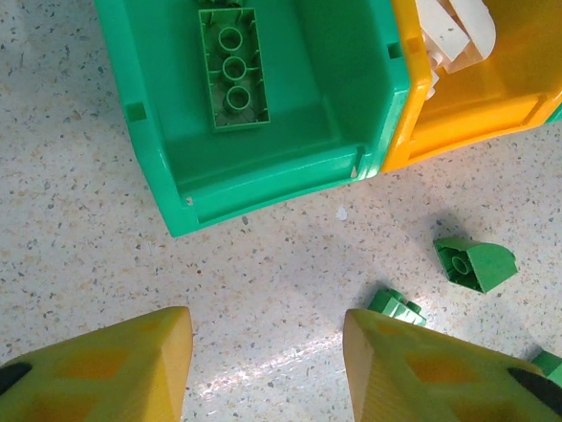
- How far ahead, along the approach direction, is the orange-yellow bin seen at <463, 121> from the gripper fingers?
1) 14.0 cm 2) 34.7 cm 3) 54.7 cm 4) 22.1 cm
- 1)
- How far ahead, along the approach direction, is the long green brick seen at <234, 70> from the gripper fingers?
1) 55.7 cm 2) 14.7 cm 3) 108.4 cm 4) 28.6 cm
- 2)
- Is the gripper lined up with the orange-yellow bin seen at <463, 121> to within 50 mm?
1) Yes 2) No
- 2)
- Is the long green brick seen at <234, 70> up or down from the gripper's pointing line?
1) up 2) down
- 1)
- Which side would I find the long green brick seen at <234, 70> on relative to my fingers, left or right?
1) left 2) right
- 1)
